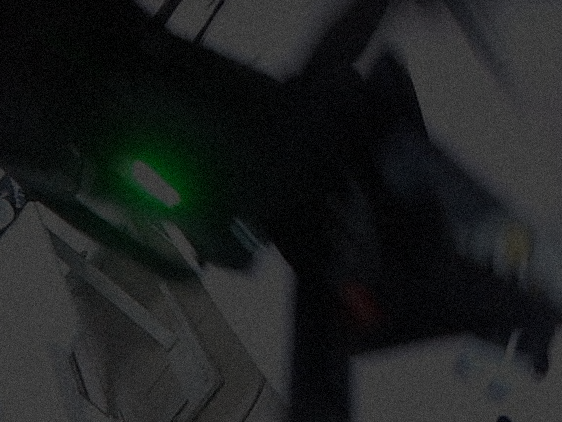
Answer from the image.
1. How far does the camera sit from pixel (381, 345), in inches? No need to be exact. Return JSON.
{"estimate_in": 7}
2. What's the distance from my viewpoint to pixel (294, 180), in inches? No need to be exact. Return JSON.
{"estimate_in": 7}
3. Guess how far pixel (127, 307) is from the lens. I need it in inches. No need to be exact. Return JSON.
{"estimate_in": 66}
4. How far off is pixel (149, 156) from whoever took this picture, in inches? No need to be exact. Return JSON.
{"estimate_in": 7}
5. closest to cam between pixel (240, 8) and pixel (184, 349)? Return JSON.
{"estimate": "pixel (240, 8)"}
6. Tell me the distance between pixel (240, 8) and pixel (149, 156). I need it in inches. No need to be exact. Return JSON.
{"estimate_in": 15}
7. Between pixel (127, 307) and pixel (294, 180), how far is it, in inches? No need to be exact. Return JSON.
{"estimate_in": 62}
